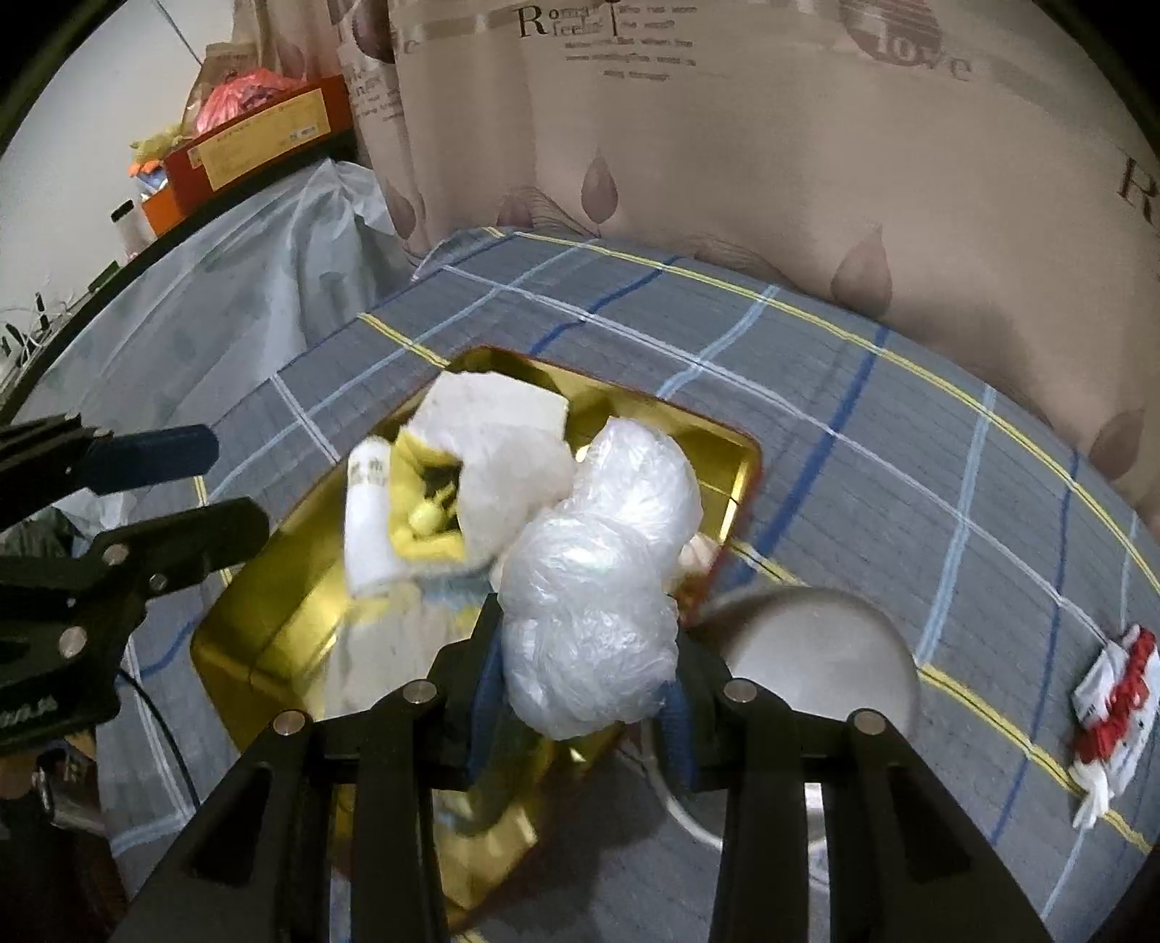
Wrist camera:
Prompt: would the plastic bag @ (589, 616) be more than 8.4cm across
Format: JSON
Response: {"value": false}

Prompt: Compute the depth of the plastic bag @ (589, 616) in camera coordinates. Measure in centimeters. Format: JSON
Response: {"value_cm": 9.0}

